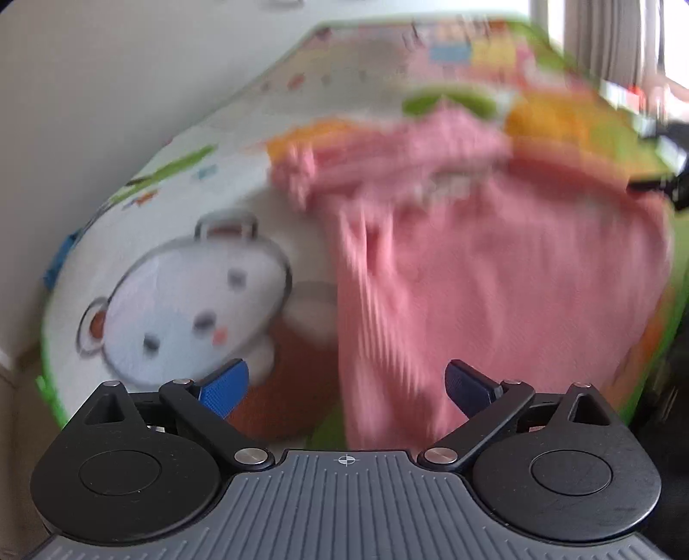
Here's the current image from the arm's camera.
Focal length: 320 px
<question>What's the camera's distance to pixel (349, 303) (millimeters)? Return JSON.</question>
<answer>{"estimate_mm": 177}</answer>
<question>Tell me how far it is between pixel (131, 342) and pixel (147, 135). Use millimeters. Return JSON.</question>
<answer>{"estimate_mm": 769}</answer>
<question>How far is pixel (301, 328) from me, looking through this camera (millimeters)? Return JSON.</question>
<answer>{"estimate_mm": 215}</answer>
<question>Which sits closer to the camera, pixel (282, 79) or pixel (131, 342), in this frame? Return JSON.</question>
<answer>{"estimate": "pixel (131, 342)"}</answer>
<question>Please give distance of pixel (282, 79) from pixel (349, 303). Use millimeters. Return JSON.</question>
<answer>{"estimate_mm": 840}</answer>
<question>Is pixel (280, 80) less than 2000 millimetres from the camera? Return JSON.</question>
<answer>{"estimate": true}</answer>
<question>Depth estimate for pixel (150, 131), please. Use millimeters. Return JSON.</question>
<answer>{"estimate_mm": 690}</answer>
<question>how far away is pixel (147, 135) from the camera in this shot
Use millimeters. Return JSON.</question>
<answer>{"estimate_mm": 691}</answer>
